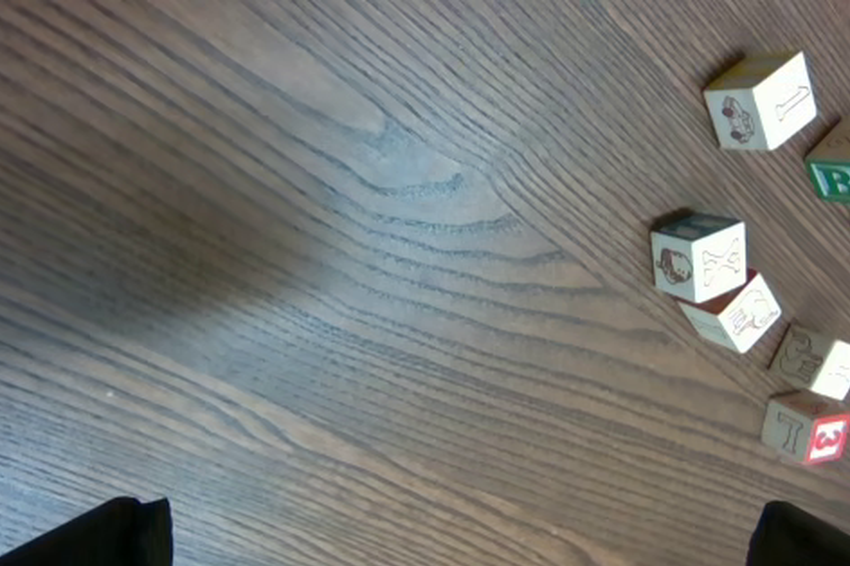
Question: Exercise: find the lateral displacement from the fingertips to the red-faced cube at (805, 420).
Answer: 209 mm to the right

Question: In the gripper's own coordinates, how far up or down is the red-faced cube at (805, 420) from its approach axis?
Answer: 120 mm down

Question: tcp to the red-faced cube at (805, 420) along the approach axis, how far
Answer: 202 mm

